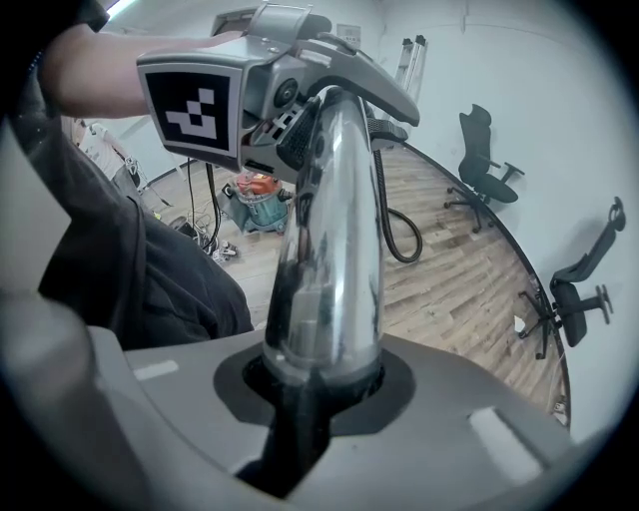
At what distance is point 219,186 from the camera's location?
1677 millimetres

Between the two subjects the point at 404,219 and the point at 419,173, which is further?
the point at 419,173

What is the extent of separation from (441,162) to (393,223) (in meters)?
1.614

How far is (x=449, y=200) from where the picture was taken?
1.334 meters

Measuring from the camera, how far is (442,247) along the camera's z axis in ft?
3.308

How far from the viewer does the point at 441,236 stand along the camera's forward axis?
106.7 centimetres

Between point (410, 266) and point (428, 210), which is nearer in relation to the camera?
point (410, 266)

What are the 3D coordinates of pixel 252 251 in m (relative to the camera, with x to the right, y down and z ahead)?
(-0.498, 0.012, 1.098)

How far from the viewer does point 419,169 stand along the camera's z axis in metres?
1.715

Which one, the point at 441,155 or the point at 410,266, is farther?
the point at 441,155

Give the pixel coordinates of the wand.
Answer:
(326,250)

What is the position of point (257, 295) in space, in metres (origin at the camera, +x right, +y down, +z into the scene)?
(-0.384, 0.296, 0.901)

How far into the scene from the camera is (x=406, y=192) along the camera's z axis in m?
1.408

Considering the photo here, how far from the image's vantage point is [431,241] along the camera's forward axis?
1.047 metres

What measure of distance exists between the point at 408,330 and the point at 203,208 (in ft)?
7.084

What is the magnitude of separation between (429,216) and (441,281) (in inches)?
26.12

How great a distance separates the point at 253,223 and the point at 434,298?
1.400 m

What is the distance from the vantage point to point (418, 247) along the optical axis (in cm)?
101.4
